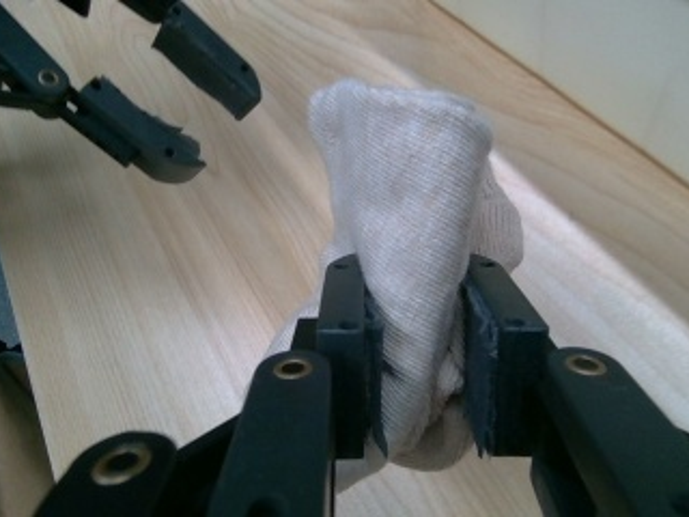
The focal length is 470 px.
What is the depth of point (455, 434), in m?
0.092
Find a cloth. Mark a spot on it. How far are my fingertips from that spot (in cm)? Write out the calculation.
Where the fingertips would meet: at (406, 285), depth ≈ 11.2 cm
Cloth: at (425, 212), depth ≈ 8.0 cm
Forward = object depth - fingertip depth = 8.0 - 11.2 = -3.2 cm
Right of the fingertips ≈ 0.1 cm
Down from the fingertips ≈ -1.4 cm
Total distance = √(forward² + right² + down²) = √((-3.2)² + 0.1² + (-1.4)²) = 3.5 cm
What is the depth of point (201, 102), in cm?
27.0
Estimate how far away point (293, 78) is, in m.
0.259
